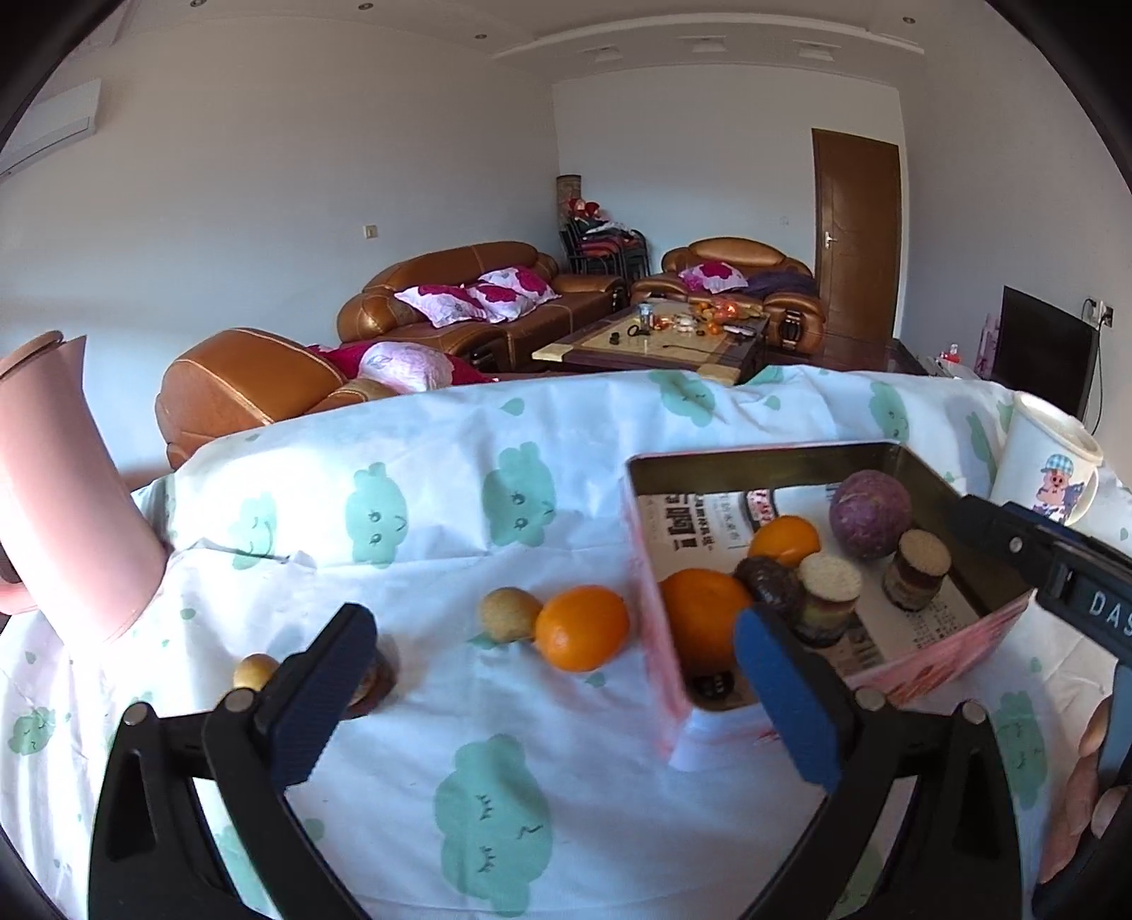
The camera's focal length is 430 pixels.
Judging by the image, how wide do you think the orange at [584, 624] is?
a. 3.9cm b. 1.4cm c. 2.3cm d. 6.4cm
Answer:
a
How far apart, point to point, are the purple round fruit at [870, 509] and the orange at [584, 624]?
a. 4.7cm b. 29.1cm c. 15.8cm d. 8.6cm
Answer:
c
